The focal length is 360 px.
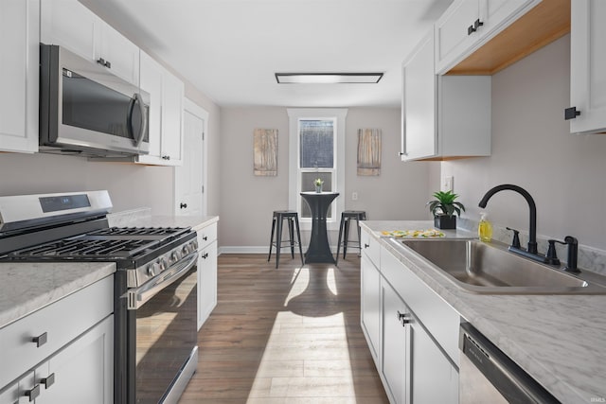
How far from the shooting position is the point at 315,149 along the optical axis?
5750mm

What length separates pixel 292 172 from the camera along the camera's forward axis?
5645mm

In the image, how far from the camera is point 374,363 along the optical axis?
7.50ft

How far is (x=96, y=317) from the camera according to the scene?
1233 millimetres

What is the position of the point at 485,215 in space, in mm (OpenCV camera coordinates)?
(1007, 73, 1966)

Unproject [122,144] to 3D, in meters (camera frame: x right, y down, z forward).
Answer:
(-1.00, -0.32, 1.98)

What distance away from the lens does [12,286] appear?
104 centimetres

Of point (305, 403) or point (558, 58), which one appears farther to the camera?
point (305, 403)

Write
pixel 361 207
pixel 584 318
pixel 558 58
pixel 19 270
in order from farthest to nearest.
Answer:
pixel 361 207 → pixel 558 58 → pixel 19 270 → pixel 584 318

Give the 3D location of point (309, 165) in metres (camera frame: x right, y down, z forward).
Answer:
(0.10, -0.60, 5.76)

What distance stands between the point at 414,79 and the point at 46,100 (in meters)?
2.15

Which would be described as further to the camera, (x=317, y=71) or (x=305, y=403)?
(x=317, y=71)

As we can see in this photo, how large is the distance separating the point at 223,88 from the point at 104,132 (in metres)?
2.90

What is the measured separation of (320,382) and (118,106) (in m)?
1.95

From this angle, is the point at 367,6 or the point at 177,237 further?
the point at 367,6

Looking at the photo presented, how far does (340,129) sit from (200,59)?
269 centimetres

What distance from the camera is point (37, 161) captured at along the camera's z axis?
190 cm

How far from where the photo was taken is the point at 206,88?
4.50m

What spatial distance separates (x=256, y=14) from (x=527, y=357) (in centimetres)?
261

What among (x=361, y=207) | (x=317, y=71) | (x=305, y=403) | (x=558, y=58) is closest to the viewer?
(x=558, y=58)

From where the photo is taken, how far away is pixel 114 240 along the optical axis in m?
1.80

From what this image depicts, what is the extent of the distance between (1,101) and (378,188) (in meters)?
4.97

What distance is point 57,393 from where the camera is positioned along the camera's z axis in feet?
3.38
